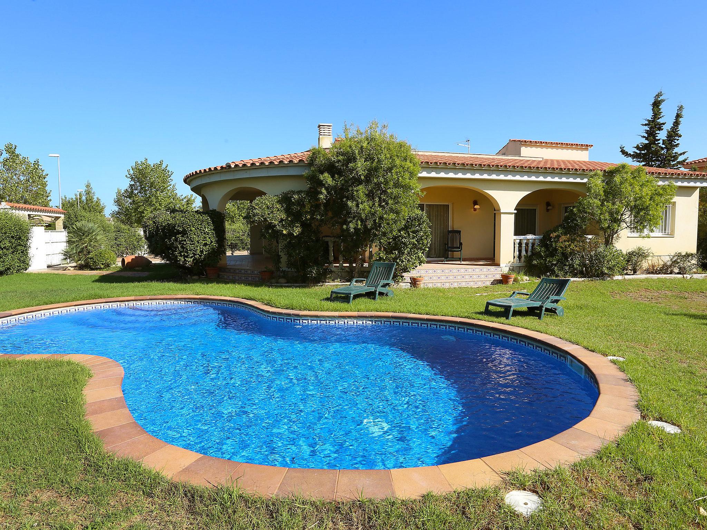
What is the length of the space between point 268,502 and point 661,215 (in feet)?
54.8

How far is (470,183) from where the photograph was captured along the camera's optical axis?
48.5 ft

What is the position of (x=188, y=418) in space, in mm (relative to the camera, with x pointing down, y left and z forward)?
(1883, 2027, 4789)

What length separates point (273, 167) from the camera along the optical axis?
13648 mm

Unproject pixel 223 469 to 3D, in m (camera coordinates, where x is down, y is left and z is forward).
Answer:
(1.61, 1.03, 3.08)

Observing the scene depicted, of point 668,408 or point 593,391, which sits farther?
point 593,391

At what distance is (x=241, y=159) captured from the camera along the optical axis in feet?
49.8

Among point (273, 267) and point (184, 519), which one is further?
point (273, 267)

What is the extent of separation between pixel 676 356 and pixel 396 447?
15.7 ft

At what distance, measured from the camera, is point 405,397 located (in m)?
5.40

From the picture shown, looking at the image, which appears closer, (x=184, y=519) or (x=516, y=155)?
(x=184, y=519)

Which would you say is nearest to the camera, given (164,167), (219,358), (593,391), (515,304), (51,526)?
(51,526)

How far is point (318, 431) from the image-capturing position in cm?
449

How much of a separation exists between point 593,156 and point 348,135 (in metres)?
17.2

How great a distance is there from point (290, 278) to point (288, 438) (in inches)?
388

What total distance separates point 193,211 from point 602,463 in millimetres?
13931

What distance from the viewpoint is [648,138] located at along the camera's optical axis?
33219mm

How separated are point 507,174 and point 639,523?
13928 millimetres

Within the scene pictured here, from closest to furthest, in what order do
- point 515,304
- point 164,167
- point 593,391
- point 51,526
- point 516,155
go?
point 51,526
point 593,391
point 515,304
point 516,155
point 164,167

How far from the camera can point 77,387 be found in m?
4.82

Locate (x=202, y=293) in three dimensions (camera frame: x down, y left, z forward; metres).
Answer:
(0.88, 4.72, 12.17)

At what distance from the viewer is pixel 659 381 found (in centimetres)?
480

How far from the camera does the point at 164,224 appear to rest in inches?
532
